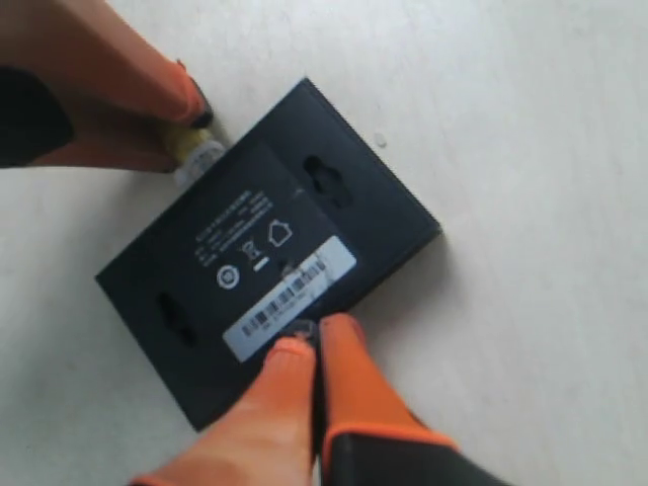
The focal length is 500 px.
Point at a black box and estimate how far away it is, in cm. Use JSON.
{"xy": [300, 222], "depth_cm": 12.0}
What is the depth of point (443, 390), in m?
0.131
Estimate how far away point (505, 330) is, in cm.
12.8
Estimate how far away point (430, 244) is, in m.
0.135
